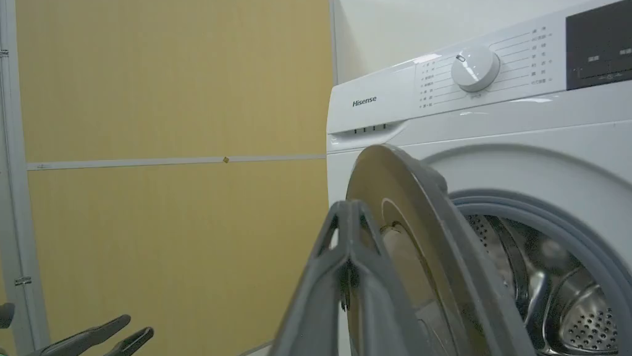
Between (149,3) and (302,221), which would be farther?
(302,221)

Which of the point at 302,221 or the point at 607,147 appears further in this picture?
the point at 302,221

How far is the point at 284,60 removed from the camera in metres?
1.194

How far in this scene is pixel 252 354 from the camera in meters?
1.122

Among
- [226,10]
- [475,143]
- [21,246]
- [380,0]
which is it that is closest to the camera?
[475,143]

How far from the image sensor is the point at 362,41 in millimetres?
1264

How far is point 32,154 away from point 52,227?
188mm

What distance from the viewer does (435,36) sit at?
41.04 inches

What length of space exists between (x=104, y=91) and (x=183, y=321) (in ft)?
2.357

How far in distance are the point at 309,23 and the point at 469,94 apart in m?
1.026

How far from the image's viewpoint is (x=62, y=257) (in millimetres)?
814

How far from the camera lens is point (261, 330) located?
1136 millimetres

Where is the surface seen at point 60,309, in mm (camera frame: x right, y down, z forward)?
(-671, 347, 812)

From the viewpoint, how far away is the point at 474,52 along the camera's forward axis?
15.22 inches

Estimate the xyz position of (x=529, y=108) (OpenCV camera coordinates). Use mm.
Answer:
(252, -83, 339)

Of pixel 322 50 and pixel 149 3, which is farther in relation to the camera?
pixel 322 50

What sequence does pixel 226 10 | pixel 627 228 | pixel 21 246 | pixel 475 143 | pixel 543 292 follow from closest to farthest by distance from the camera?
pixel 627 228 → pixel 475 143 → pixel 543 292 → pixel 21 246 → pixel 226 10

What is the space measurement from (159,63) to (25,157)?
416mm

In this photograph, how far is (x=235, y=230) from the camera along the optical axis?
3.547 feet

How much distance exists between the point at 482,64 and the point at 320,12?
1.084m

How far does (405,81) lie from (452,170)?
16.7 centimetres

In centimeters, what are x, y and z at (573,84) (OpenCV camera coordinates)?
(27.9, -10.3, 30.4)

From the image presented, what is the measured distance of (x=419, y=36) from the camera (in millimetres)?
1088
